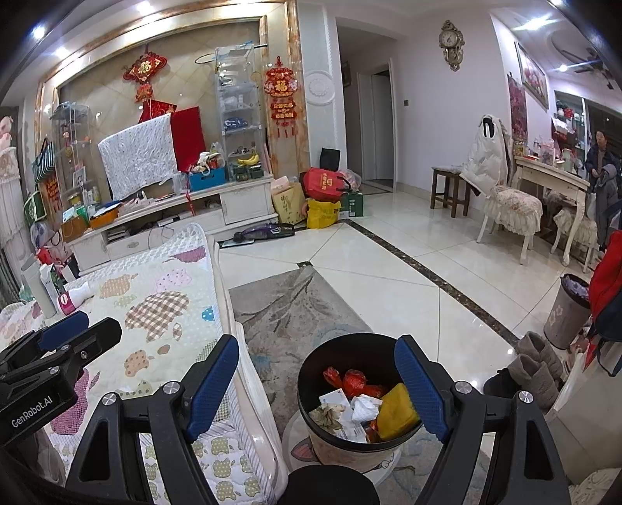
Query: Of the black-rimmed trash bin at (307, 373) and the yellow bag at (399, 414), which is a longer way from the camera?
Result: The black-rimmed trash bin.
Query: So how far is the grey rug at (288, 307) from the TV cabinet at (183, 218)?
Result: 47.6in.
Query: The TV cabinet at (183, 218) closer than 40in to the lens? True or false?
Result: False.
Query: Work out how far the grey rug at (288, 307) is from the camera's viewpoint.
Result: 44.2in.
Query: Depth of the quilt-covered table at (163, 295) from the viewer?
Result: 15.0in.
